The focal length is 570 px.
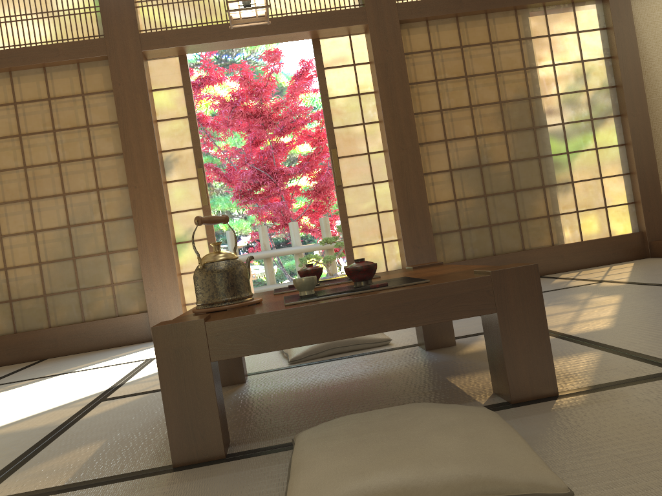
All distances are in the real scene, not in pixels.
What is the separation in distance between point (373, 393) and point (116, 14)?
388 centimetres

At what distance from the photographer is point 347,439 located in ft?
3.82

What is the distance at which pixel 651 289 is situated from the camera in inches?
119

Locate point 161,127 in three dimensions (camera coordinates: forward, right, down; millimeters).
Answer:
(4624, -1364, -972)

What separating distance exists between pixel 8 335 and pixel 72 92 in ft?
6.31

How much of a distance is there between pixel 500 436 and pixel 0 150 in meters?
4.52

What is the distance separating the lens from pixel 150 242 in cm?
440

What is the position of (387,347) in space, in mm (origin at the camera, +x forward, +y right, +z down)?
(2558, 252, 446)

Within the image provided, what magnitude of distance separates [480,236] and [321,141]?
13.3ft

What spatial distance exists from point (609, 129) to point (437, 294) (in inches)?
162

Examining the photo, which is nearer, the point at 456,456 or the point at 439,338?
the point at 456,456

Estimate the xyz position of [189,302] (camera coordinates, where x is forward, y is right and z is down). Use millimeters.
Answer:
(4615, -1137, 440)

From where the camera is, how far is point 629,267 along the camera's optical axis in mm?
4288

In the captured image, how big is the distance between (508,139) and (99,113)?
330cm

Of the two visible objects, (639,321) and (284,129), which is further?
(284,129)

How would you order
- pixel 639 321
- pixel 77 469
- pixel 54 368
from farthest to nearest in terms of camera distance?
1. pixel 54 368
2. pixel 639 321
3. pixel 77 469

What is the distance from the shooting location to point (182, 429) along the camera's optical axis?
1.41 meters

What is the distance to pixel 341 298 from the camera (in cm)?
150

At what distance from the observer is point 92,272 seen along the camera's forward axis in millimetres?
4444

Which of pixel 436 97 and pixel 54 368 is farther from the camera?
pixel 436 97

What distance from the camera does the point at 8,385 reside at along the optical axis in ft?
10.7

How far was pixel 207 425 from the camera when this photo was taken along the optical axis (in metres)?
1.41

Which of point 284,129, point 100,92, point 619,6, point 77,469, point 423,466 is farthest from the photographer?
point 284,129
